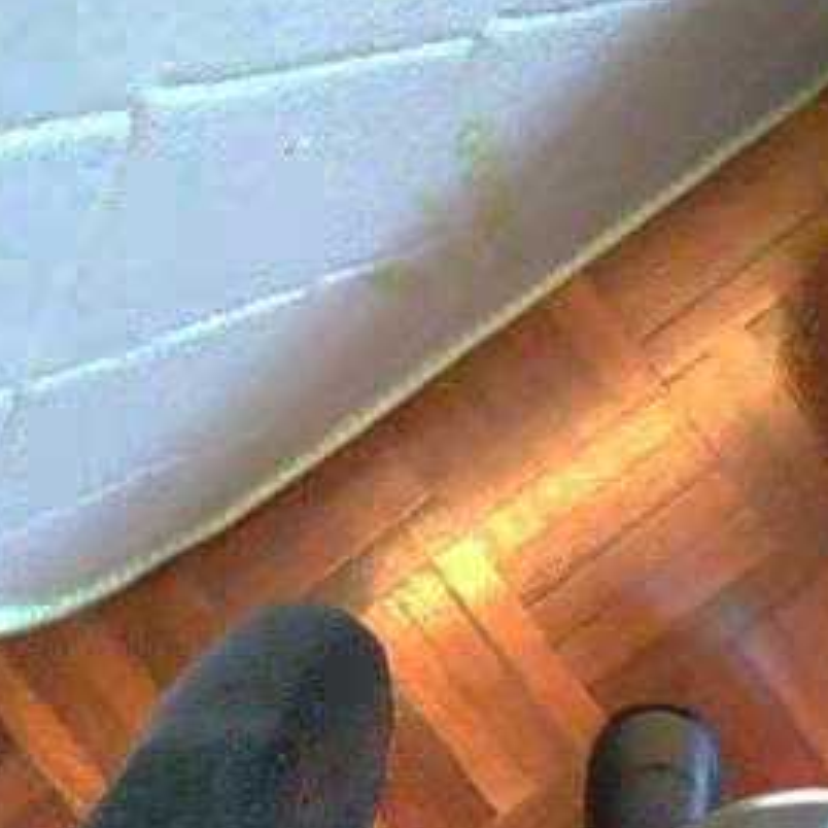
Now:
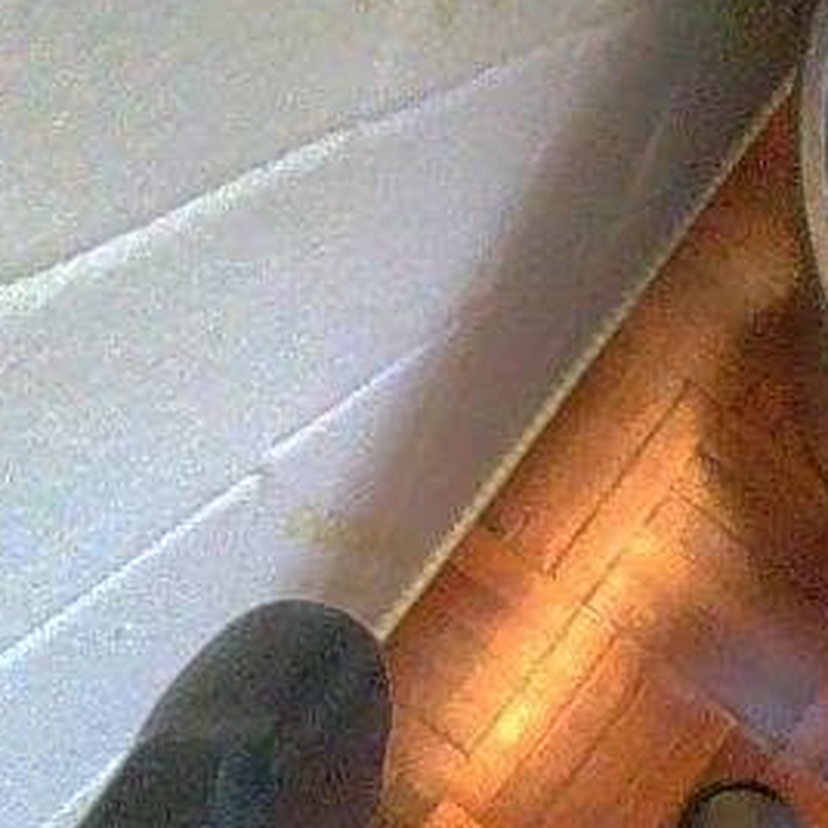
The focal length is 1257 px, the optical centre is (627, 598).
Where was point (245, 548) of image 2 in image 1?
[410, 151]
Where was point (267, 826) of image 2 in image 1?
on the gripper
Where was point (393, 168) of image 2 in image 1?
out of view
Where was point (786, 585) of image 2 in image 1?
out of view
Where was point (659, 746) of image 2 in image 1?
[694, 547]
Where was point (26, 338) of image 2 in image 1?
out of view
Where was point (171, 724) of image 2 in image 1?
on the gripper
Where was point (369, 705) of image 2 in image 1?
on the gripper
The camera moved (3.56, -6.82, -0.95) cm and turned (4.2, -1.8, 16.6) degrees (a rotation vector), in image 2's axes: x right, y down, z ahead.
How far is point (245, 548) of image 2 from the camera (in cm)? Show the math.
Same point in image 1: (410, 151)
Lens distortion: small
Corrected for the turn = (410, 151) rotated by (-4.2, 1.8, -16.6) degrees = (352, 326)
Shift in y = 326 - 548 = -222 px
Pixels from centre = 326 - 598 = -272 px
Depth = (focal length * move down - pixels from centre * move ahead) / shift = (1257 * (-6.82) - (-272) * (-0.95)) / (-222) = (-8572.74 - 258.4) / (-222) = -8831.14 / (-222) = 39.8 cm
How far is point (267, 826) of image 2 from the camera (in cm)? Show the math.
Same point in image 1: it moves with the camera, so can't triangulate
Depth by eye ≈ 7.1 cm
